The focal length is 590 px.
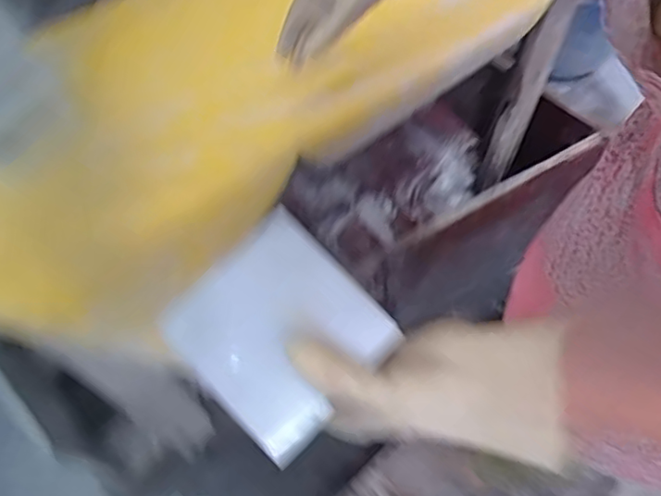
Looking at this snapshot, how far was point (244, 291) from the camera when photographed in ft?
1.131

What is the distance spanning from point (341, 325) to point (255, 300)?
5.2 cm

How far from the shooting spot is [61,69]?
0.589 m

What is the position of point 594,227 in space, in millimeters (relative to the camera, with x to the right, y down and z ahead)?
(269, -21, 605)

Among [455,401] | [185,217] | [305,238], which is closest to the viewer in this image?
[455,401]

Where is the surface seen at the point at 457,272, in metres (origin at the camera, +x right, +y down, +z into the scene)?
(0.257, 0.050, 1.199)

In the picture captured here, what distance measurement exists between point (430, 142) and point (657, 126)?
70.8cm

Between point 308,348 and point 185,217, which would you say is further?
point 185,217

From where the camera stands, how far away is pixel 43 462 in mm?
1082

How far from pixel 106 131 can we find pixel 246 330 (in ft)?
1.196

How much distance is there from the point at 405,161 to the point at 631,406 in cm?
97.3

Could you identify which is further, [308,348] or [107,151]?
[107,151]

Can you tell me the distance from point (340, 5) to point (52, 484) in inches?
39.78

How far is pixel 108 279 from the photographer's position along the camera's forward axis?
0.568 meters

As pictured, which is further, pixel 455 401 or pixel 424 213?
pixel 424 213

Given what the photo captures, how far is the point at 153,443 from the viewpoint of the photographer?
1.114m

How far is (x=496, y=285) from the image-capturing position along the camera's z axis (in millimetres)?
1313

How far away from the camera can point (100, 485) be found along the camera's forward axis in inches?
42.74

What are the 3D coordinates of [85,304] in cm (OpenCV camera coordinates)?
(-23.5, 5.5, 57.1)

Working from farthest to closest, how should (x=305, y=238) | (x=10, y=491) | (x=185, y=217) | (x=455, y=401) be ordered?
(x=10, y=491), (x=185, y=217), (x=305, y=238), (x=455, y=401)

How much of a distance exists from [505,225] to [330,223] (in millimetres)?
348

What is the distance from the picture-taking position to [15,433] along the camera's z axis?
105.4 centimetres

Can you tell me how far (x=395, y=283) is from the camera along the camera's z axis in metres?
1.076
